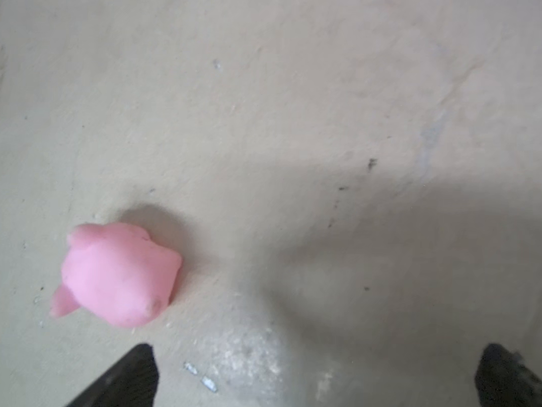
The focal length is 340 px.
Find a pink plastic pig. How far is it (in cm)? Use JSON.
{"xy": [120, 272], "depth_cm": 12.0}
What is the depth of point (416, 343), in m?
0.110
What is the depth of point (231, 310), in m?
0.130
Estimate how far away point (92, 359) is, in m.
0.148
